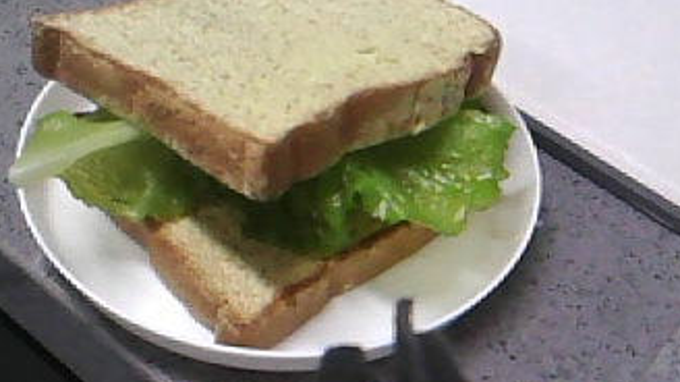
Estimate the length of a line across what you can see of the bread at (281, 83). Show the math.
True span ≈ 13.2 cm
Edges: (117, 111), (498, 48)
Apparent span = √((498 − 117)² + (111 − 48)²) = 386 px
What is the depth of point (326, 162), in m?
0.299
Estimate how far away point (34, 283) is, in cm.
33.8
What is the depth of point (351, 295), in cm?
33.9
